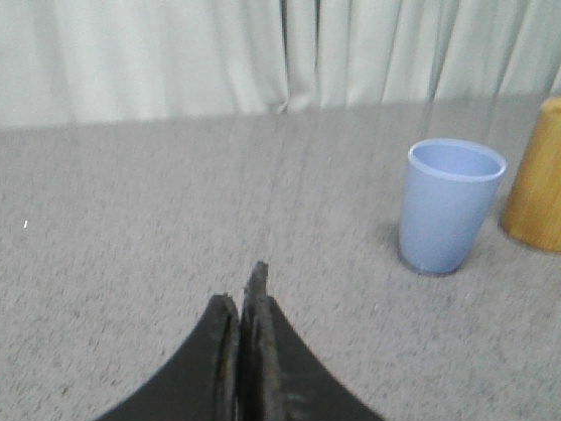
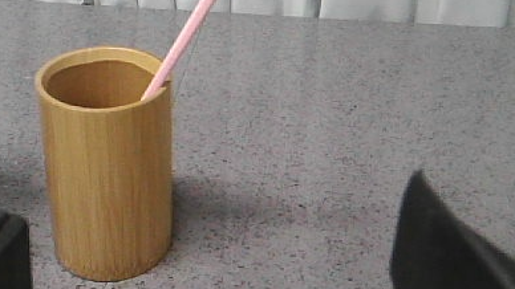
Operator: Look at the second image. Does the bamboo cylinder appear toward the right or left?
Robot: Left.
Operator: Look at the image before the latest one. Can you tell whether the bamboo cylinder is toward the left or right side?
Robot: Right.
